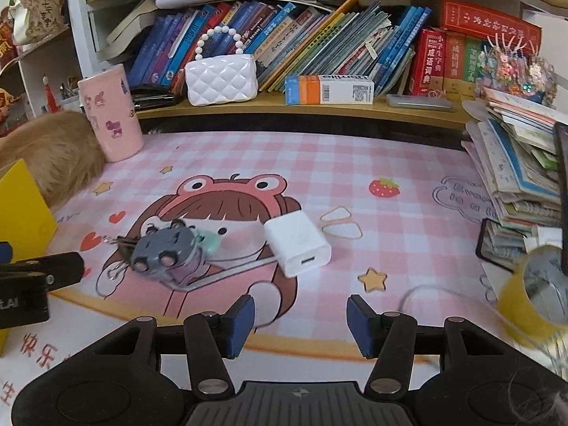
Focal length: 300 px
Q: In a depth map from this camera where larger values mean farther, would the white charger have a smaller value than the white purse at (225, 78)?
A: yes
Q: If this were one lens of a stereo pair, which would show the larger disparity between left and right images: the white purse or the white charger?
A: the white charger
